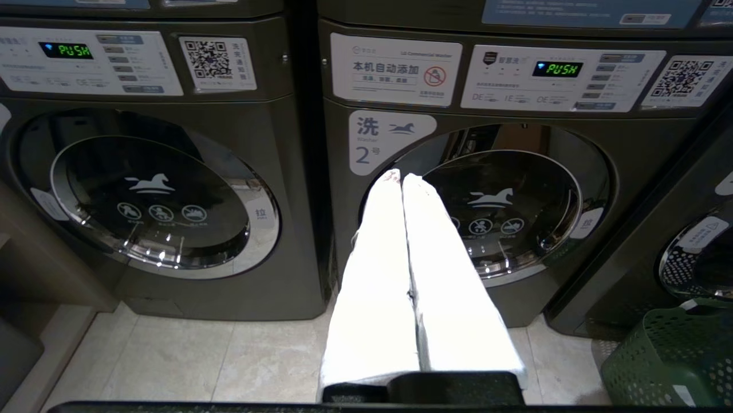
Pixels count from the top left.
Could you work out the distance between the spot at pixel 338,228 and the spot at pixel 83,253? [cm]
Straight line: 69.7 cm.
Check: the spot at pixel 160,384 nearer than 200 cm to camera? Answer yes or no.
Yes.
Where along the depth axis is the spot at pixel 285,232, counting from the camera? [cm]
Around 89.7 cm.
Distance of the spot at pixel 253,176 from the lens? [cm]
Somewhere near 75.4 cm.
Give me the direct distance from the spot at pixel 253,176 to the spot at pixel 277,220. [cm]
Around 14.0 cm.
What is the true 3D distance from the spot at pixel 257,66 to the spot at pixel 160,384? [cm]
I get 104.8 cm.
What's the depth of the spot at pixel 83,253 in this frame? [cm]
99.5 cm.
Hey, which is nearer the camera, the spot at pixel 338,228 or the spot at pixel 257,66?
The spot at pixel 257,66 is closer to the camera.
